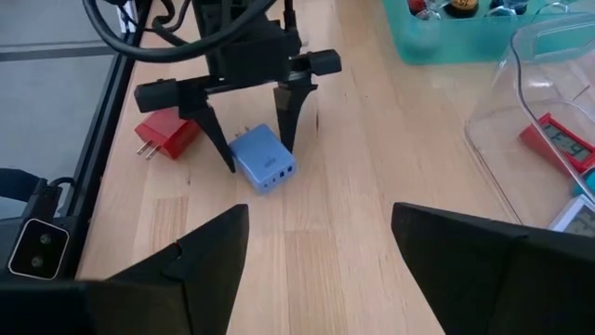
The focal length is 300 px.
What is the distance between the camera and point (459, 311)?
7.3cm

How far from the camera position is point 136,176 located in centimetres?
31.7

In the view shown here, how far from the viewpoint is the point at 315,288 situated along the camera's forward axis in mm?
258

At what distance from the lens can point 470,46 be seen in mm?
363

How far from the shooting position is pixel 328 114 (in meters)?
0.349

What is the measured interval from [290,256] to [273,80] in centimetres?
15.3

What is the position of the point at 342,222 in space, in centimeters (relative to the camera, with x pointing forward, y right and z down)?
(28.6, 4.3, 5.4)

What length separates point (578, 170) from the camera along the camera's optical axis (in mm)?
291

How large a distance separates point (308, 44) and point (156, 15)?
0.782 ft

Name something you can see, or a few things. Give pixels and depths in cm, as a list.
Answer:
- blue charger (263, 159): 29.1 cm
- desk (372, 178): 30.8 cm

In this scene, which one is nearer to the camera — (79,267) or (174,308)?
(174,308)

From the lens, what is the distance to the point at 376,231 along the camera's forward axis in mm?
282

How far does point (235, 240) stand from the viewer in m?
0.090

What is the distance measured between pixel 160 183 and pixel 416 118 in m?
0.289

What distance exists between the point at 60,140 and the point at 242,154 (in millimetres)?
220

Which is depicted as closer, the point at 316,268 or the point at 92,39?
the point at 316,268

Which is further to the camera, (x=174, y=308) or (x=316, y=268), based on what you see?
(x=316, y=268)

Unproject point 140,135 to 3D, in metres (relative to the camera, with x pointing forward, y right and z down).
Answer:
(0.315, -0.163, -0.031)
